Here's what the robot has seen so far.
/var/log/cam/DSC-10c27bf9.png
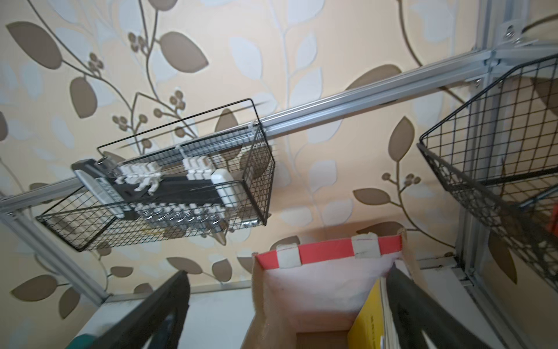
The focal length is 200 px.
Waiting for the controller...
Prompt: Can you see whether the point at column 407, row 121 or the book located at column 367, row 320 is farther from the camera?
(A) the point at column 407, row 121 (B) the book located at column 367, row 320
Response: A

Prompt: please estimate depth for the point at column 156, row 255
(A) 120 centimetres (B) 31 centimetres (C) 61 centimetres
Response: C

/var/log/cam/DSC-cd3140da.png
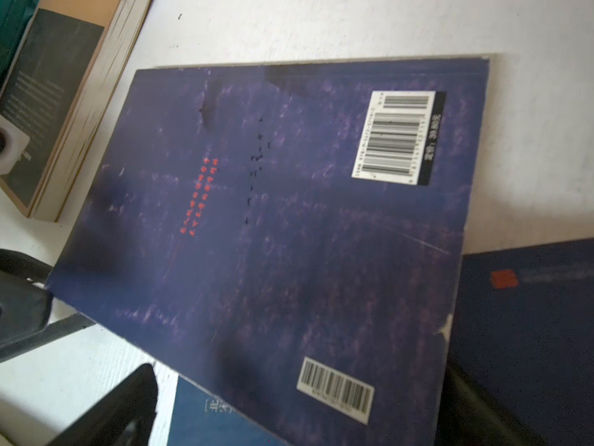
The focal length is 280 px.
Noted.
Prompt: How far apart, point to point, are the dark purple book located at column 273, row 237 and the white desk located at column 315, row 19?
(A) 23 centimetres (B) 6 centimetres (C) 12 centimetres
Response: C

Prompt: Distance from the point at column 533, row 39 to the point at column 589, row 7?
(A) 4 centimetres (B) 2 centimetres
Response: B

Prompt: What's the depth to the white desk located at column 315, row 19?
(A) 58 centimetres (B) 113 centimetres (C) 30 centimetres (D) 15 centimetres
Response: D

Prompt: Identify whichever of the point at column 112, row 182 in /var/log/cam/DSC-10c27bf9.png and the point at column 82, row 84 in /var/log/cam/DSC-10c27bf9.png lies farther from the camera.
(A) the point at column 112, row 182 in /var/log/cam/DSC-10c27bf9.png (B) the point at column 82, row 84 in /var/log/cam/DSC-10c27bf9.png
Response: B

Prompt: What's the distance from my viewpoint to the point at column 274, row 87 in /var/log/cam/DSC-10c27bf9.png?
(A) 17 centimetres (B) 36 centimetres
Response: B

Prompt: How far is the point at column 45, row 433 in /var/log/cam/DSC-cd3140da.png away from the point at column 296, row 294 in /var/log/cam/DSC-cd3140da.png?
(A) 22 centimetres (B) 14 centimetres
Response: A

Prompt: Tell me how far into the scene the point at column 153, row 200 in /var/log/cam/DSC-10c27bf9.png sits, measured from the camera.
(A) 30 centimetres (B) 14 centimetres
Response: A

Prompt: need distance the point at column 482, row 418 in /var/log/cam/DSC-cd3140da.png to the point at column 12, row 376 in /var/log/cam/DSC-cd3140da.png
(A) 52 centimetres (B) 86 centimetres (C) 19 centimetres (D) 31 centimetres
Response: D

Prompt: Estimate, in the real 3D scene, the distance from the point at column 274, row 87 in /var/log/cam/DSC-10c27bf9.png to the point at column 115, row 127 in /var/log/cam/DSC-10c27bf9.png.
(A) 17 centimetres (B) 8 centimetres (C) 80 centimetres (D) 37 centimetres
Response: D

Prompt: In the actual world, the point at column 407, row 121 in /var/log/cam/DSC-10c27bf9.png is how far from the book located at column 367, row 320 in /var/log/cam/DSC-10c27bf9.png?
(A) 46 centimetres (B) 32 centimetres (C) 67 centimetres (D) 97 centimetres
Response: B

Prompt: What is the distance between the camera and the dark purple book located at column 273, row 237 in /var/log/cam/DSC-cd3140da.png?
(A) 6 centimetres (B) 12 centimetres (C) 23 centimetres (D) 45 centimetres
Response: B

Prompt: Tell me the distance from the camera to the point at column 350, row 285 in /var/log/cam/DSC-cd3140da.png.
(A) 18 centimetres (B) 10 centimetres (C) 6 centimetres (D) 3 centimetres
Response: B

